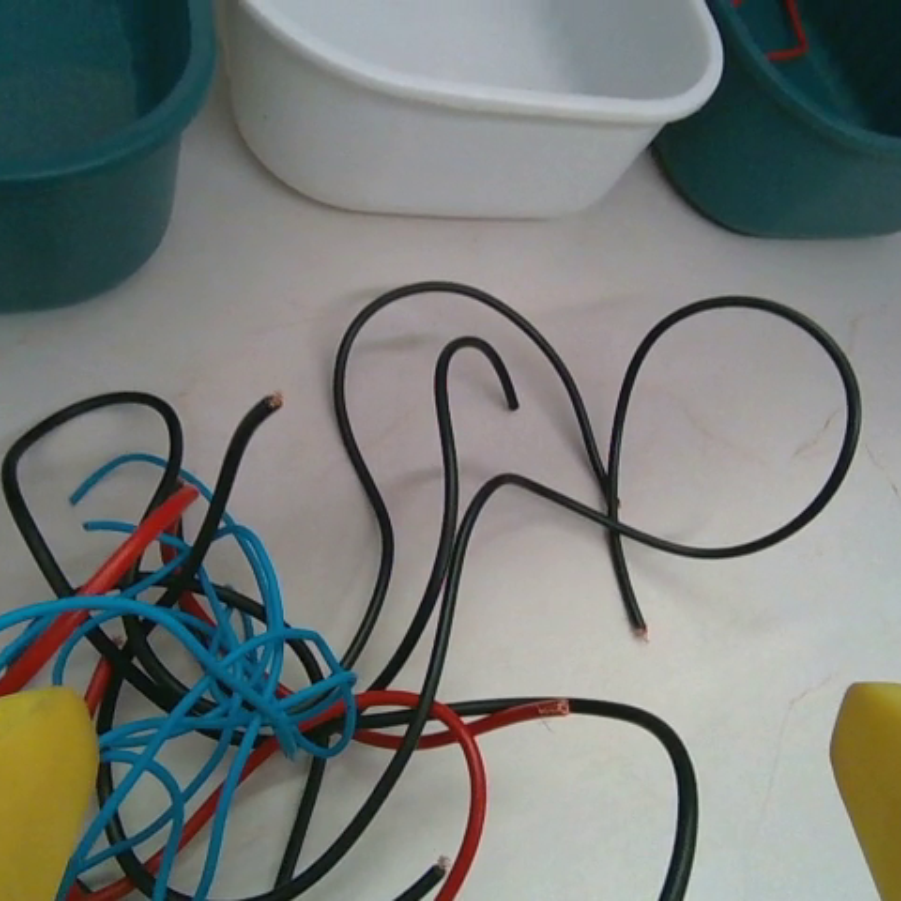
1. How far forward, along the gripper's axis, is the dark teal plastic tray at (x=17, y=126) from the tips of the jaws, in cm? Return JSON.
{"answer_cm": 16.6}
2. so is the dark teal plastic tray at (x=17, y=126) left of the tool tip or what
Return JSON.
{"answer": true}
